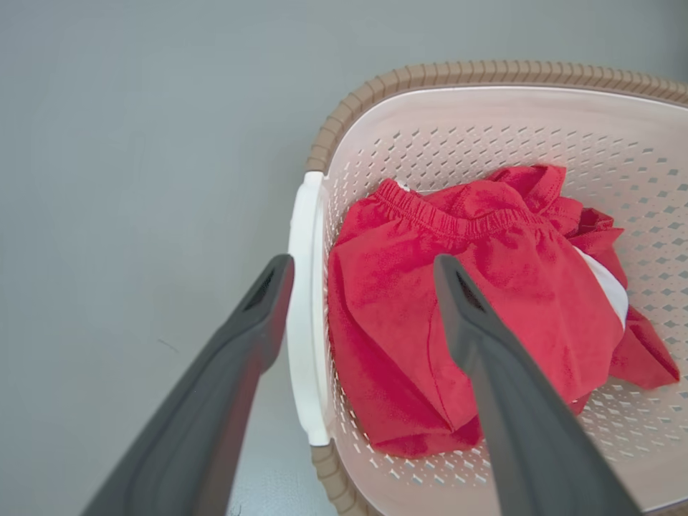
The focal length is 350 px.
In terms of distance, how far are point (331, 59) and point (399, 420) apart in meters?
0.296

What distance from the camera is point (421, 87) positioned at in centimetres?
16.9

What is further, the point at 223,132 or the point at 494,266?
the point at 223,132

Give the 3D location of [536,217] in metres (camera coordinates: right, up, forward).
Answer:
(0.128, 0.027, 0.230)

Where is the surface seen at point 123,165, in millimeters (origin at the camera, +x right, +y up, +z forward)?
(-179, 75, 281)

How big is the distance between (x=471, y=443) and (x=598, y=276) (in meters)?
0.140

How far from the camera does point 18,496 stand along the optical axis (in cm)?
25.7

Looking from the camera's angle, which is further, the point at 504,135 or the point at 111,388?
the point at 111,388

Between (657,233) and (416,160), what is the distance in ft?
0.616

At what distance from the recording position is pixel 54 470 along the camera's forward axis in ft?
0.859

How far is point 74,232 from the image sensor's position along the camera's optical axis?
27.3 centimetres

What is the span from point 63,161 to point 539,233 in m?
0.360

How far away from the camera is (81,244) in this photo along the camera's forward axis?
273 millimetres

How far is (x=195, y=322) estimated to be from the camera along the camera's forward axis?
0.281 metres

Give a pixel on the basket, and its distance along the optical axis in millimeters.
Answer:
(539,71), 169 millimeters

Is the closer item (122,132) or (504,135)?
(504,135)

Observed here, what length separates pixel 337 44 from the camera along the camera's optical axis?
1.023 ft

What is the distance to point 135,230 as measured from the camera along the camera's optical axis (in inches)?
11.00
